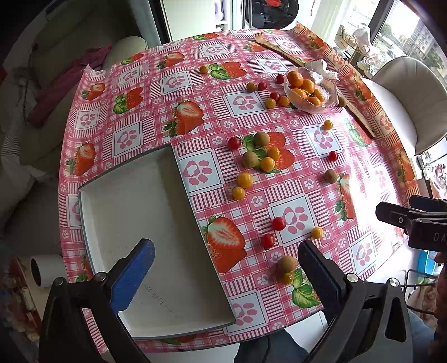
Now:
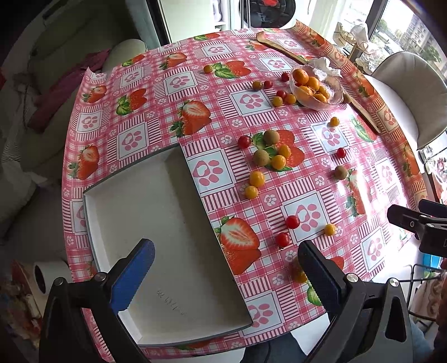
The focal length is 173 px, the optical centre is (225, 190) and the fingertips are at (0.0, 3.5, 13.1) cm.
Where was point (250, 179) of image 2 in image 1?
[238, 180]
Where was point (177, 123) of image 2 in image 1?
[170, 123]
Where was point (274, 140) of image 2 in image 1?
[264, 142]
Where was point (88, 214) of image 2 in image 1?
[83, 210]
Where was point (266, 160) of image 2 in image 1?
[255, 162]
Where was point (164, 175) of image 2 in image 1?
[155, 174]
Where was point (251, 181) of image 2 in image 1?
[239, 182]
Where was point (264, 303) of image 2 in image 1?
[249, 302]
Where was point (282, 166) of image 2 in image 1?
[271, 168]
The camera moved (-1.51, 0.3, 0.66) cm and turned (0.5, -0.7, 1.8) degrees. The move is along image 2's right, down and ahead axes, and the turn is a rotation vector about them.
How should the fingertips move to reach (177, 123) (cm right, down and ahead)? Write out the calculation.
Same point in image 1: (170, 123)
Lens distortion: small
Corrected for the turn = (170, 123) rotated by (-0.5, 0.7, -1.8) degrees = (170, 127)
Disparity in x = 170 - 177 = -7 px, too small to triangulate
Depth by eye ~ 30.4 cm
Right of the camera ~ -9.1 cm
Down from the camera ~ -12.8 cm
Offset = (right, down, depth) - fingertips = (-9.1, -12.8, 30.4) - (0.0, 3.5, 13.1) = (-9.1, -16.3, 17.3) cm
Would closing now pinch that exact spot? no
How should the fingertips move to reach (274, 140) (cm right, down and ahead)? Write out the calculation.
Same point in image 1: (264, 142)
Lens distortion: small
Corrected for the turn = (264, 142) rotated by (-0.5, 0.7, -1.8) degrees = (265, 142)
Disparity in x = 265 - 274 = -9 px, too small to triangulate
Depth by eye ~ 27.0 cm
Right of the camera ~ 8.2 cm
Down from the camera ~ -8.3 cm
Offset = (right, down, depth) - fingertips = (8.2, -8.3, 27.0) - (0.0, 3.5, 13.1) = (8.2, -11.8, 13.9) cm
Would closing now pinch that exact spot? no
